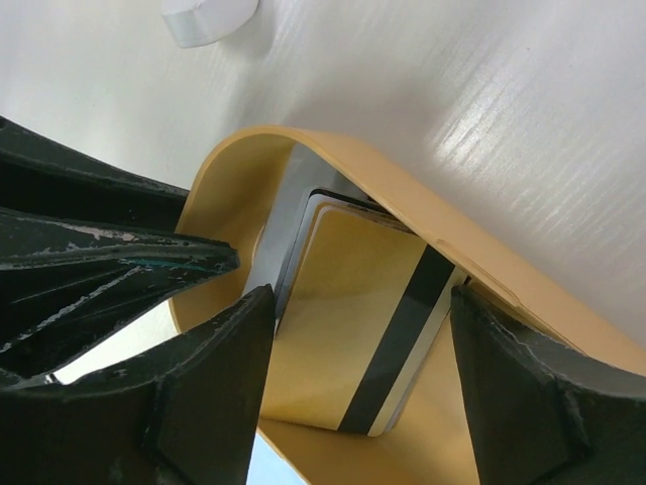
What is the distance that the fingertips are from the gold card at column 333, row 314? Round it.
Roughly 0.01 metres.

